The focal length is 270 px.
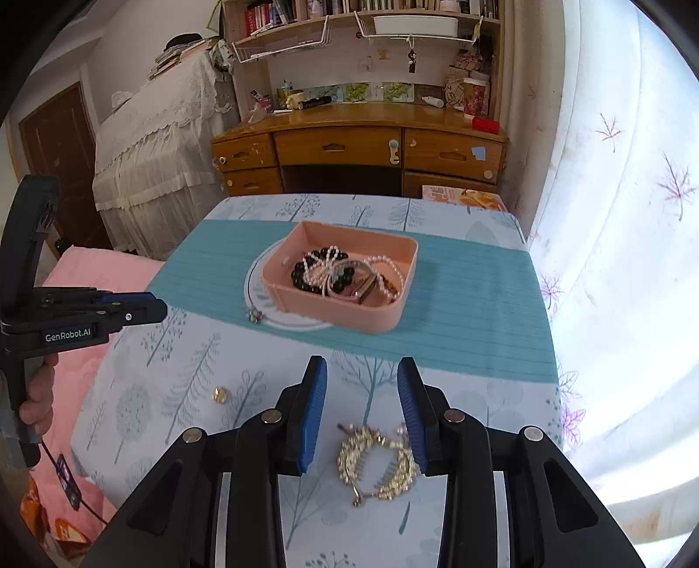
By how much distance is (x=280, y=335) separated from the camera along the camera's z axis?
314mm

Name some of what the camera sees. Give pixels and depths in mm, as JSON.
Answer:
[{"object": "gold leaf-shaped comb", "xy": [378, 463], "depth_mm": 213}]

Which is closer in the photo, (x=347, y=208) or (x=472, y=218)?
(x=472, y=218)

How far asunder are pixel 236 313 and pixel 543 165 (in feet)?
2.515

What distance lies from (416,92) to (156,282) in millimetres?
1343

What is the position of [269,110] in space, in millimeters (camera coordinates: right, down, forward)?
(-467, -979, 1059)

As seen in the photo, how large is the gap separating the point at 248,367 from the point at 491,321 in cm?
29.9

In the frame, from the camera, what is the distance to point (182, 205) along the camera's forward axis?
1089 mm

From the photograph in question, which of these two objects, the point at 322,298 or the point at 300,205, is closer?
the point at 322,298

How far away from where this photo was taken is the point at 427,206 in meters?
0.478

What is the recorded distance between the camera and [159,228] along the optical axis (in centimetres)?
125.4

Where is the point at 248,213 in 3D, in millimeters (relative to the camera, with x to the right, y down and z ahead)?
(-240, -188, 516)

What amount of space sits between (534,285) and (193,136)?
4.681ft

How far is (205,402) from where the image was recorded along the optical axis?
0.850 feet

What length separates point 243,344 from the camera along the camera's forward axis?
1.014 feet

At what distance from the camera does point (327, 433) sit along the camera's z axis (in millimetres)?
237

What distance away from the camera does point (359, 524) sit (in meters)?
0.176

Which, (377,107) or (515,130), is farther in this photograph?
(377,107)
